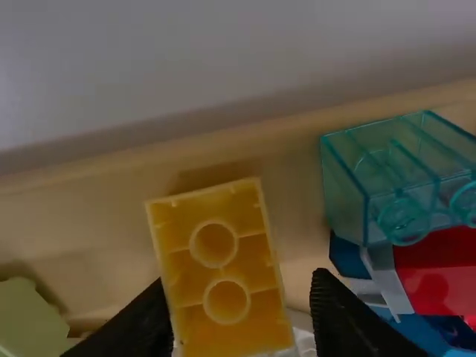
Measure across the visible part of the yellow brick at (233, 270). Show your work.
Real span ≈ 3.1 cm
Endpoints: (165, 286), (276, 261)
Span in the image = √((276 - 165)² + (286 - 261)²) = 114 px
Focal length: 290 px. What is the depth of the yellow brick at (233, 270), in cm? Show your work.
Distance = focal length × real span / span in the image = 290 × 3.1 / 114 = 7.9 cm
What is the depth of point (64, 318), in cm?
11.5
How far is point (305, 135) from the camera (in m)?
0.08
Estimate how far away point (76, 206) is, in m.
0.09
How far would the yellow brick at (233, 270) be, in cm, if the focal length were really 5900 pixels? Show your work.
Distance = focal length × real span / span in the image = 5900 × 3.1 / 114 = 160.4 cm
